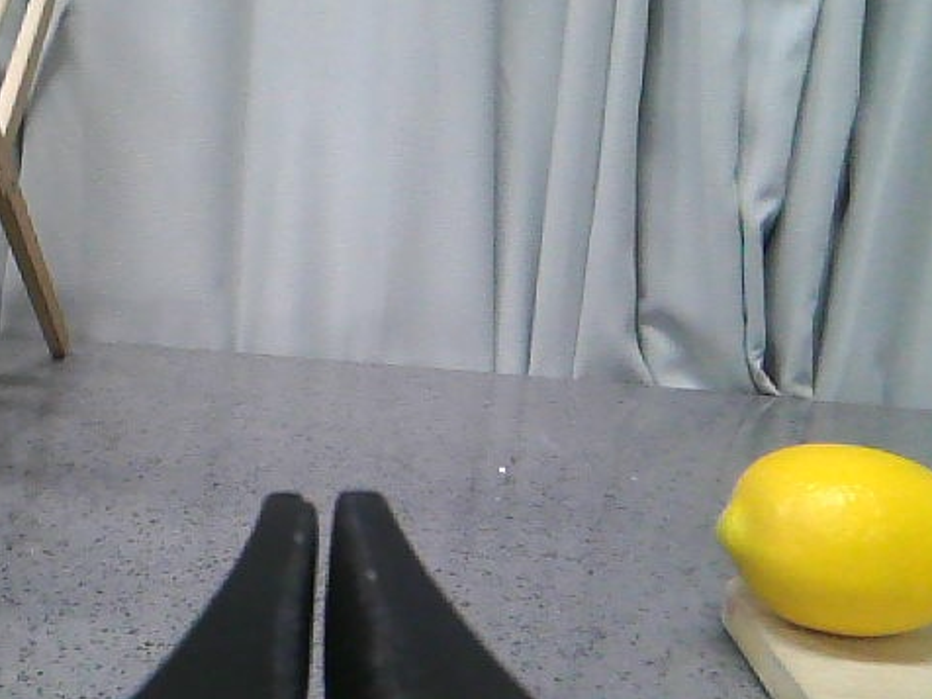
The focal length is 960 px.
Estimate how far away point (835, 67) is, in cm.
66.0
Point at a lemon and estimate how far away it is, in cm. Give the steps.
Position in the image: (837, 531)
Edge pixels: (834, 445), (834, 633)
Apparent span = 633 - 445 = 188 px
Actual span ≈ 6.3 cm
Distance = focal length × actual span / apparent span = 960 × 6.3 / 188 = 32.2 cm
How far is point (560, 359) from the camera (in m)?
0.723
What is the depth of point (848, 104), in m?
0.665
